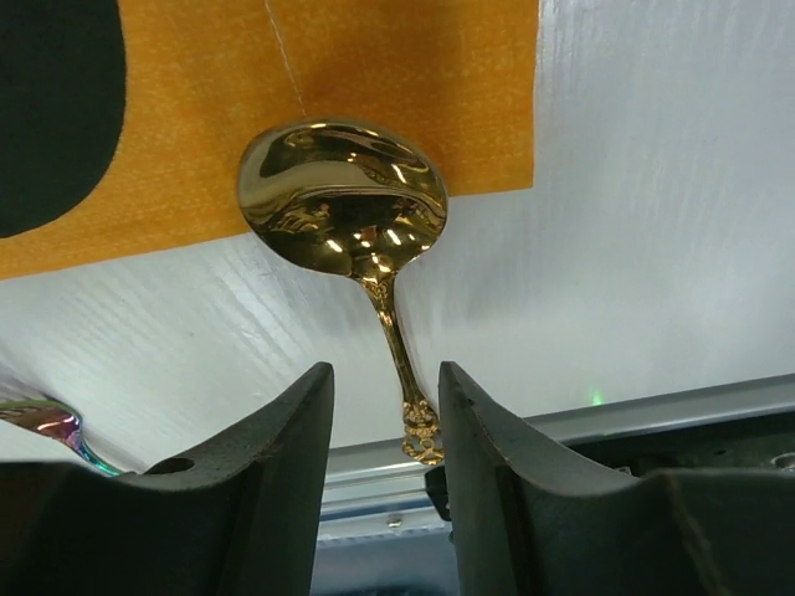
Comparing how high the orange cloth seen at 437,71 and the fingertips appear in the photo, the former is higher.
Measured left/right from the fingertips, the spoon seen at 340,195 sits 8 mm left.
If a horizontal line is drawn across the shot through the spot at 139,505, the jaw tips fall above it.
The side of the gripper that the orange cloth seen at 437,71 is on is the right.
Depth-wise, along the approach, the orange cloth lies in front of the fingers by 12 mm.
